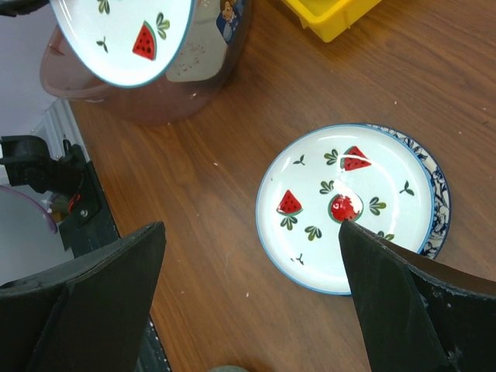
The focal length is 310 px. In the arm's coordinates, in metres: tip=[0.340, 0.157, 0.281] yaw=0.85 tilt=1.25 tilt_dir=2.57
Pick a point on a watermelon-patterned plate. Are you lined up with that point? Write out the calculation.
Watermelon-patterned plate: at (359, 173)
Spot straight below the gripper: (336, 267)
Error right in the image ≈ 0.036 m
Error up in the image ≈ 0.109 m
Image right, in the arm's axes = (cos(yaw), sin(yaw)) = (cos(0.85), sin(0.85)) = (0.660, 0.751)
Image up, in the arm's axes = (-sin(yaw), cos(yaw)) = (-0.751, 0.660)
Move = error right × image right + error up × image up = 0.036 × (0.660, 0.751) + 0.109 × (-0.751, 0.660) = (-0.058, 0.099) m
Target = tip + move = (0.340, 0.157) + (-0.058, 0.099) = (0.282, 0.256) m
Length of the move = √((-0.058)² + 0.099²) = 0.115 m
Lined up (within 0.02 m)? 0.115 ≥ 0.02, so no
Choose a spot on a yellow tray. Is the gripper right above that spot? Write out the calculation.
Yellow tray: at (328, 17)
Spot straight below the gripper: (336, 267)
Error right in the image ≈ 0.024 m, after correcting for the viewing angle (in raw pixels, the point is left of the landing spot)
Error up in the image ≈ 0.331 m
Image right, in the arm's axes = (cos(yaw), sin(yaw)) = (cos(0.85), sin(0.85)) = (0.660, 0.751)
Image up, in the arm's axes = (-sin(yaw), cos(yaw)) = (-0.751, 0.660)
Move = error right × image right + error up × image up = 0.024 × (0.660, 0.751) + 0.331 × (-0.751, 0.660) = (-0.233, 0.236) m
Target = tip + move = (0.340, 0.157) + (-0.233, 0.236) = (0.107, 0.393) m
Length of the move = √((-0.233)² + 0.236²) = 0.332 m
Lined up (within 0.02 m)? 0.332 ≥ 0.02, so no
